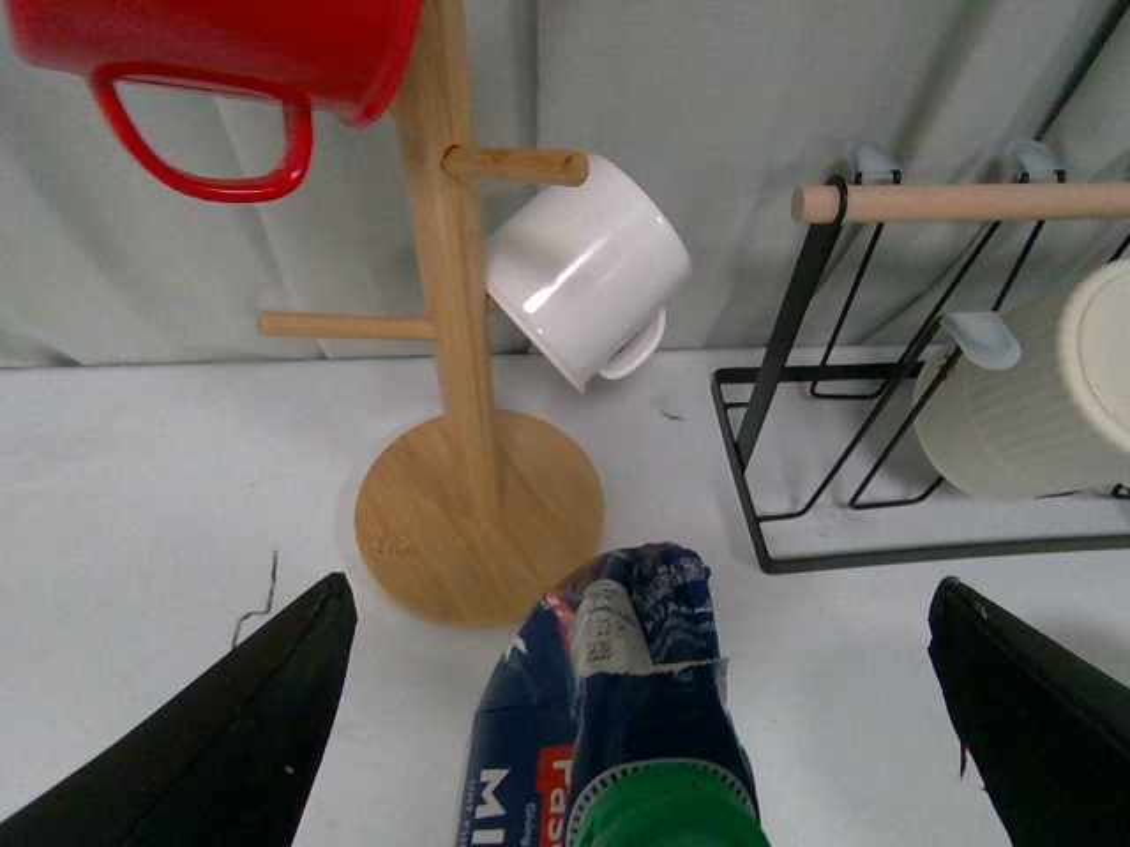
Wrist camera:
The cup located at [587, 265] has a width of 6.5 cm.
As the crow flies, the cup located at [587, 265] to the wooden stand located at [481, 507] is 13.9 cm.
